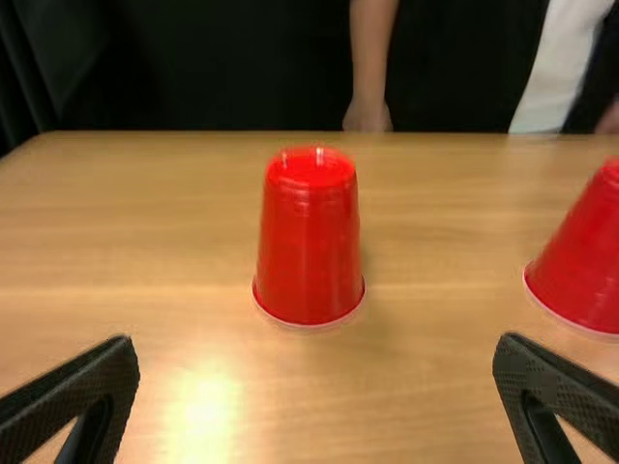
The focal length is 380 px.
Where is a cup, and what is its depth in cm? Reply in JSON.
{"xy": [308, 284], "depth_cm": 26.6}
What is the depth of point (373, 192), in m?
0.450
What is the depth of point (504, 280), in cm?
32.9
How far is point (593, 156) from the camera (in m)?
0.555
